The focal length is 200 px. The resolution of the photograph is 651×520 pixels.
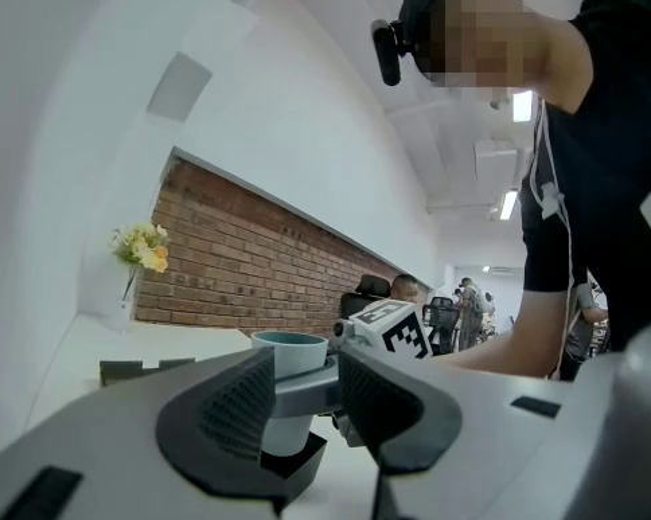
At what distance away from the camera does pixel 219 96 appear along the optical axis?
0.651 metres

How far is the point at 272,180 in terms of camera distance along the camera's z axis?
936 millimetres

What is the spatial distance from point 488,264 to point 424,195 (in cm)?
208.7

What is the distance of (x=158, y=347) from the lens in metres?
0.420

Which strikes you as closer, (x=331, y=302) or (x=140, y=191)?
(x=140, y=191)

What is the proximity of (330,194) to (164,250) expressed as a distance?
104.3 centimetres

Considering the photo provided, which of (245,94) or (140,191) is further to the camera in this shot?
(245,94)

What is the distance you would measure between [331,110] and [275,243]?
1037 mm

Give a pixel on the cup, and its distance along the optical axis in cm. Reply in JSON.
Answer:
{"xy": [288, 350], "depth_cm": 14.7}

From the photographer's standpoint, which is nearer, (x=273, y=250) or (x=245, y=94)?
(x=245, y=94)

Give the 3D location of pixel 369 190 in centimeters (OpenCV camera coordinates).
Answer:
(38.7, -60.9, 170.7)

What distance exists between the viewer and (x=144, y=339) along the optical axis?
16.68 inches

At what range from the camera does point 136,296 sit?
602mm

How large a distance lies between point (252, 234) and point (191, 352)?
66.3 centimetres

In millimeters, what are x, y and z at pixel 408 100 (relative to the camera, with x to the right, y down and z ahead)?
(888, -1644, 1706)

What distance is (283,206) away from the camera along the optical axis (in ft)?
3.486

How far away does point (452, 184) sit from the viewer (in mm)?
3072

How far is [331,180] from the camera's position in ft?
4.250
